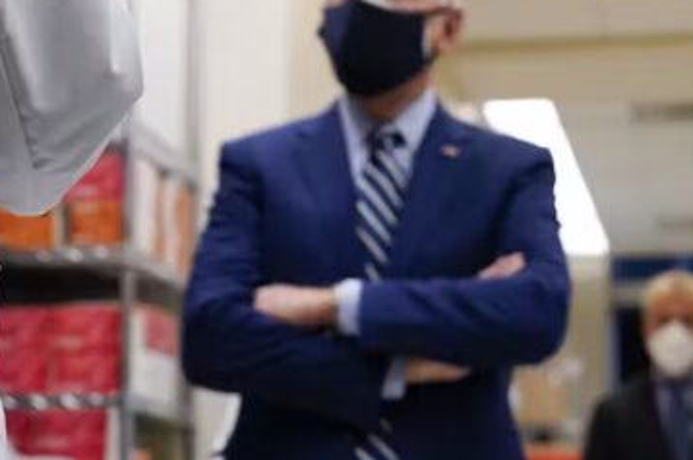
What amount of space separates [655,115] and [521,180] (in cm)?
636

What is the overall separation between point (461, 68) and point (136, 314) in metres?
3.08

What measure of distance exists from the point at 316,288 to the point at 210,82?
2.39 metres

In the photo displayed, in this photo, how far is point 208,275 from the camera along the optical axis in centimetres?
208

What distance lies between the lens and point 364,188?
1.94 m

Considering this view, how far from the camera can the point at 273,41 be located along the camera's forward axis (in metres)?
4.17

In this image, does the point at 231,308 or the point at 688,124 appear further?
the point at 688,124

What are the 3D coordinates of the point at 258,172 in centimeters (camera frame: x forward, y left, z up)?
(207, 10, 7)

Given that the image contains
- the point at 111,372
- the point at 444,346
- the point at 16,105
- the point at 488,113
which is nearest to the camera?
the point at 16,105

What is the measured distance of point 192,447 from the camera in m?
4.43

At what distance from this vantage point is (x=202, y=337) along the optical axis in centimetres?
204

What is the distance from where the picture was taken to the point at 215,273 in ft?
6.80

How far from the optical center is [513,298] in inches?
76.3

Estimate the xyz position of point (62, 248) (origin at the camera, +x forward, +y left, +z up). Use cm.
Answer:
(421, 66, -4)

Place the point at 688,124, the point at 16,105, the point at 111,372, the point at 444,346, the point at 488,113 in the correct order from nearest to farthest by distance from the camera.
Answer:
1. the point at 16,105
2. the point at 444,346
3. the point at 111,372
4. the point at 488,113
5. the point at 688,124

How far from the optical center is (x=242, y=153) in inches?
83.1

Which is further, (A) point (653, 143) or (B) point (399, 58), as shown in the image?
(A) point (653, 143)

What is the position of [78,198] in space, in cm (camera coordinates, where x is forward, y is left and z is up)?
(424, 63, 7)

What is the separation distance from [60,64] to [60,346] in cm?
306

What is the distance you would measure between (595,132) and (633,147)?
0.40 meters

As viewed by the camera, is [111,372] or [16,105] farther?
[111,372]

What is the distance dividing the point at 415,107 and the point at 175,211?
2532mm

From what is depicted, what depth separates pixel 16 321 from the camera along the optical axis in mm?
4229
